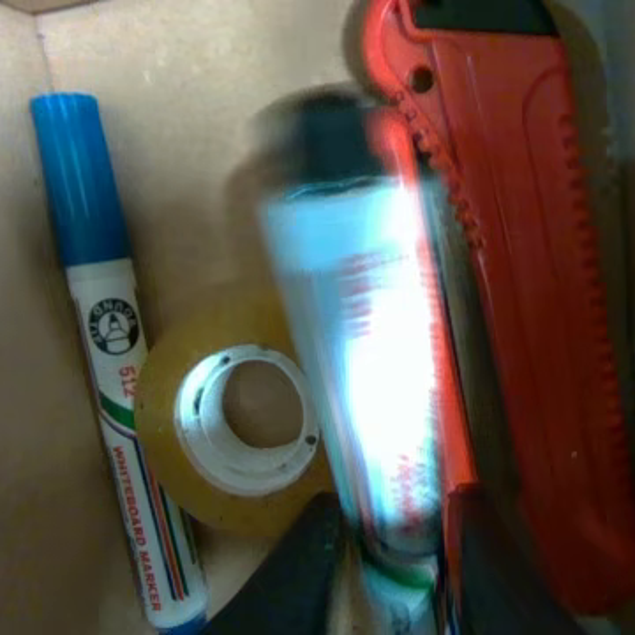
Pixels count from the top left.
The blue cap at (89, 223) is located 3.8 inches from the end effector's fingertips.
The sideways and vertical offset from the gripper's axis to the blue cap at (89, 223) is 2.7 inches left and 1.3 inches up.
